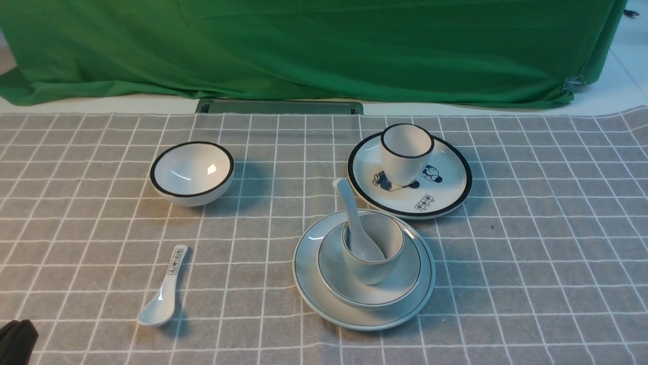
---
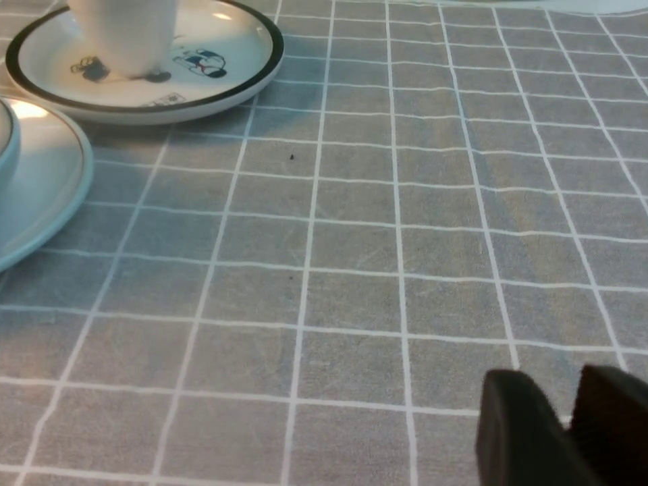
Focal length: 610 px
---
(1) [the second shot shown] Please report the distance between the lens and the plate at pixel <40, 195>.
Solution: Seen from the camera, the plate at pixel <40, 195> lies at a depth of 33cm.
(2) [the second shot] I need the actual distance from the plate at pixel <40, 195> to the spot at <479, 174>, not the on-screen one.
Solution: Measured in 3D, the distance from the plate at pixel <40, 195> to the spot at <479, 174> is 25cm.
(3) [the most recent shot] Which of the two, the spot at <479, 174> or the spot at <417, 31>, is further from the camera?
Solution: Of the spot at <479, 174> and the spot at <417, 31>, the one farther from the camera is the spot at <417, 31>.
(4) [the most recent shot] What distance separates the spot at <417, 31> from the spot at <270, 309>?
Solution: The vector from the spot at <417, 31> to the spot at <270, 309> has a length of 33cm.
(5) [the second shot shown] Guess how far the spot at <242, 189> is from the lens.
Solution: The distance from the camera to the spot at <242, 189> comes out to 36cm.
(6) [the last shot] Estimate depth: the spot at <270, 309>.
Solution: The spot at <270, 309> lies at roughly 29cm from the camera.
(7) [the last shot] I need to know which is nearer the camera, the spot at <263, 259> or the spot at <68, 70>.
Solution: Of the spot at <263, 259> and the spot at <68, 70>, nearest the camera position is the spot at <263, 259>.
